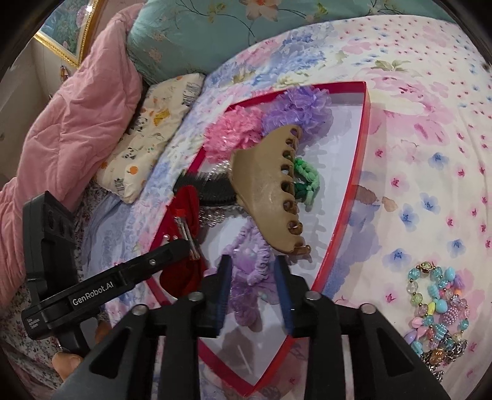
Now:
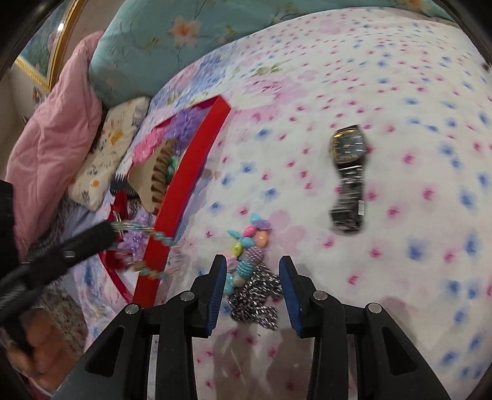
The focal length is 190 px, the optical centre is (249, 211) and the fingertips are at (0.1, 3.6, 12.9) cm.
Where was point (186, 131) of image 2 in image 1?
[315, 121]
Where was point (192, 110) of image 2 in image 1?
[317, 91]
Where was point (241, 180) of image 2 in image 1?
[426, 221]
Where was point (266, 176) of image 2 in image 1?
[451, 222]
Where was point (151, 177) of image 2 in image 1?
[280, 185]
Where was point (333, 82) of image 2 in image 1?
[474, 111]
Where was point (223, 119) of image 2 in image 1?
[369, 117]
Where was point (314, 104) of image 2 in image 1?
[470, 135]
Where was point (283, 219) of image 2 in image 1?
[470, 281]
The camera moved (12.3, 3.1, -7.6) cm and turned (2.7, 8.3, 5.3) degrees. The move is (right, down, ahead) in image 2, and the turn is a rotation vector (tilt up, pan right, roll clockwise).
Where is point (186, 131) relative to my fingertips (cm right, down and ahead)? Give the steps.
Match in image 1: (315, 121)
Lens distortion: too large to triangulate
Depth ≈ 24.8 cm
Right of the camera ≈ -9.3 cm
Down from the camera ≈ -11.6 cm
Offset = (right, down, depth) - fingertips = (-9.3, -11.6, 24.8) - (0.1, 3.6, 12.9) = (-9.4, -15.2, 11.9) cm
Between the fingers? no
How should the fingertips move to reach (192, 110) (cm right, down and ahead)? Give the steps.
Match in image 1: (317, 91)
Lens distortion: too large to triangulate
Depth ≈ 25.1 cm
Right of the camera ≈ -8.9 cm
Down from the camera ≈ -15.5 cm
Offset = (right, down, depth) - fingertips = (-8.9, -15.5, 25.1) - (0.1, 3.6, 12.9) = (-9.0, -19.1, 12.2) cm
Between the fingers? no
